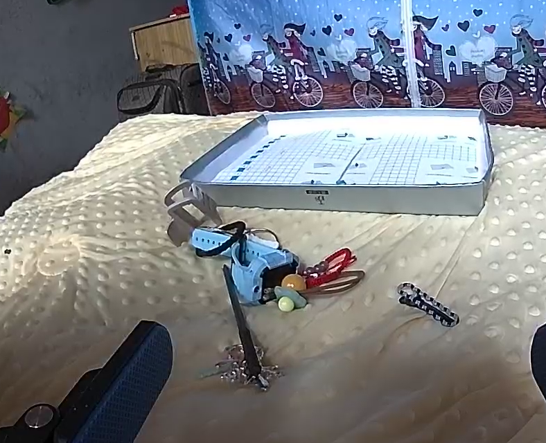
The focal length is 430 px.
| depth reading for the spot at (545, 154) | 0.436m |
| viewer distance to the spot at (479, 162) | 0.466m |
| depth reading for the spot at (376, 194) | 0.401m |
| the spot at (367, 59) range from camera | 1.102m |
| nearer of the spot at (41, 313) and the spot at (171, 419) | The spot at (171, 419) |
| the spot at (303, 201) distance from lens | 0.442m |
